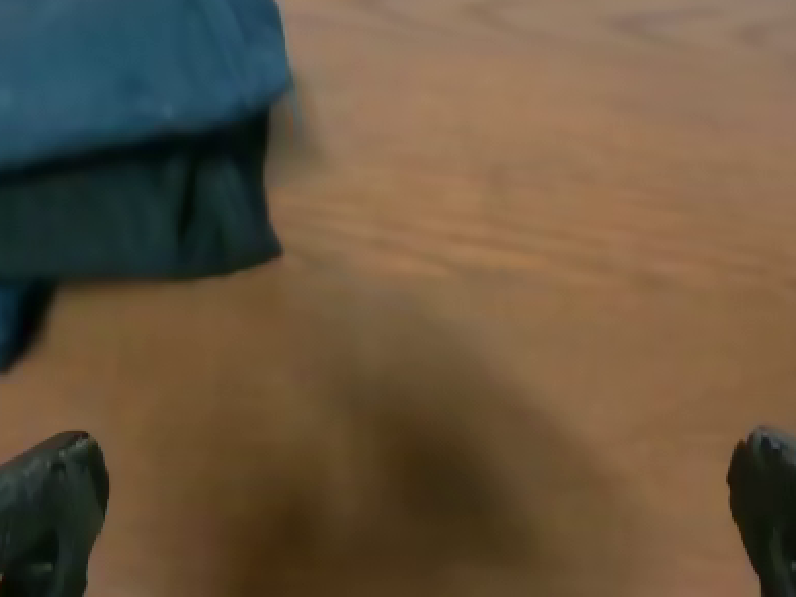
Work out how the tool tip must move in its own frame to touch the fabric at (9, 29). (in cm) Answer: left 15.5cm, up 3.0cm, forward 18.4cm
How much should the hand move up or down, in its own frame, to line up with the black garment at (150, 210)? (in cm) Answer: down 4.1cm
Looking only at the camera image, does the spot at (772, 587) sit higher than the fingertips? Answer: no
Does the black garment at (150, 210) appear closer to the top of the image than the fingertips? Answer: yes
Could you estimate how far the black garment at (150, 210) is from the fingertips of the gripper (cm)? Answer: approximately 21.2cm
